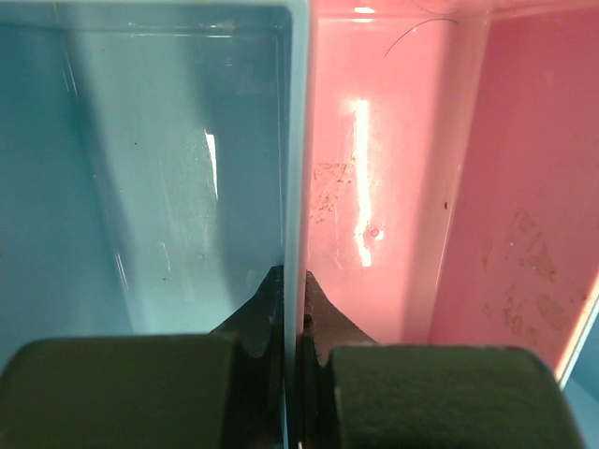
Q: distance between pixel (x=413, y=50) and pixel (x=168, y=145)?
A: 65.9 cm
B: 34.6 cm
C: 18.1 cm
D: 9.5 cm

D

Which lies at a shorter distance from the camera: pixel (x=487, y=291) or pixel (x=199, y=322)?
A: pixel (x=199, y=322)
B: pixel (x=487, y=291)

B

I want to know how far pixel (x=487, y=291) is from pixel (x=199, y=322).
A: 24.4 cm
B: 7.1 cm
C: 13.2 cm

C

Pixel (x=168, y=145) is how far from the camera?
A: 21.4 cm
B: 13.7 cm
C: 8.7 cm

B

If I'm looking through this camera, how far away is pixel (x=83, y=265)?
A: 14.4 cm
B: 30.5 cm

A

